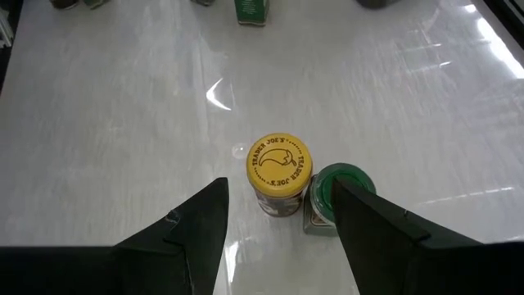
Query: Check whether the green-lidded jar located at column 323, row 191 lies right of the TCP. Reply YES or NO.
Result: YES
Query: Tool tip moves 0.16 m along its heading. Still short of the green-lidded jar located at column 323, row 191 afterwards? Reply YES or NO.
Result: NO
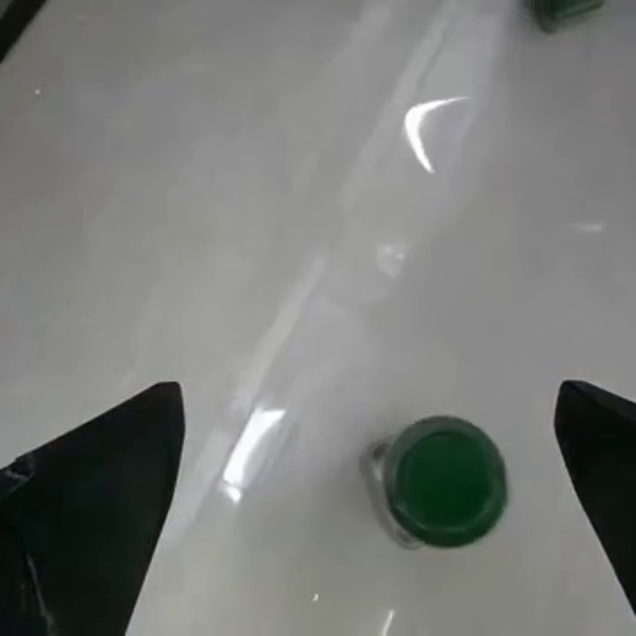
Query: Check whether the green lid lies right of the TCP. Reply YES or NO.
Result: YES
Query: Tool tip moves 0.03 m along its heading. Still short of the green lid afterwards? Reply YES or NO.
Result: YES
